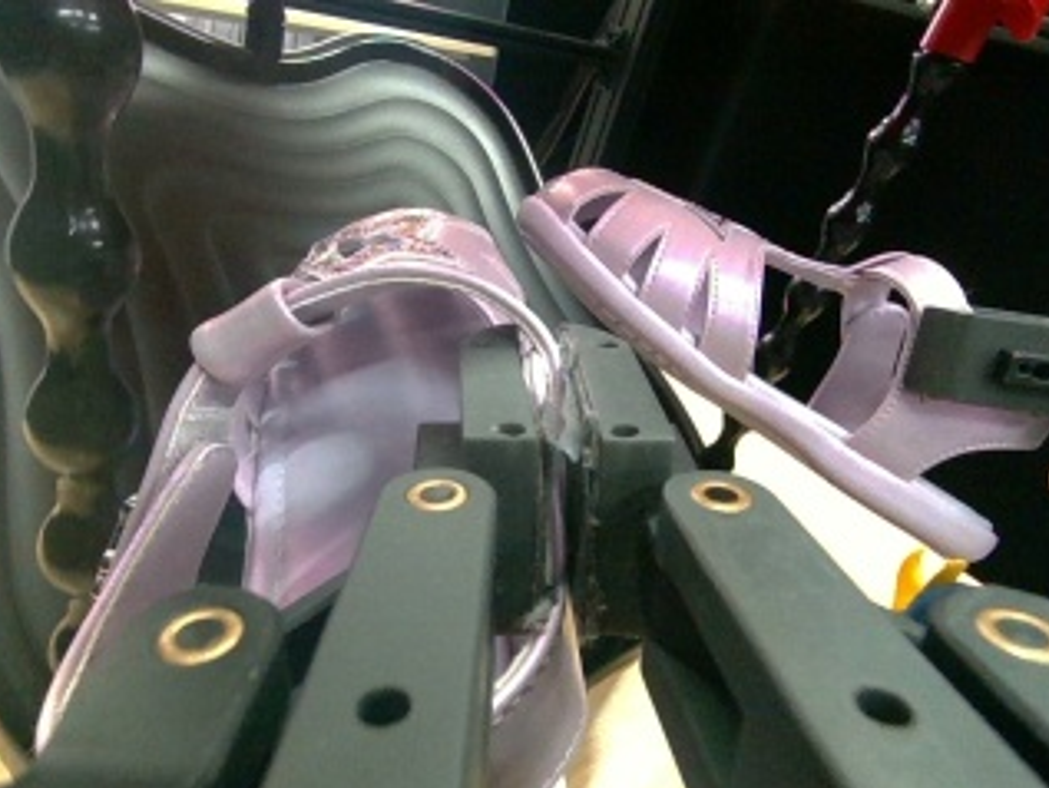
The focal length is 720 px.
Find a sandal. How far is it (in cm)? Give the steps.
Position in the image: (660, 266)
Opposite edges: (584, 173), (997, 448)
Size in pixels = √((997 - 584)² + (448 - 173)²) = 496 px
Actual size ≈ 14.2 cm
Depth = focal length · actual size / size in pixels = 720 · 14.2 / 496 = 20.6 cm
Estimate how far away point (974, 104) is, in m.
1.047
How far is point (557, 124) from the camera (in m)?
1.500
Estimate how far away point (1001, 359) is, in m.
0.186
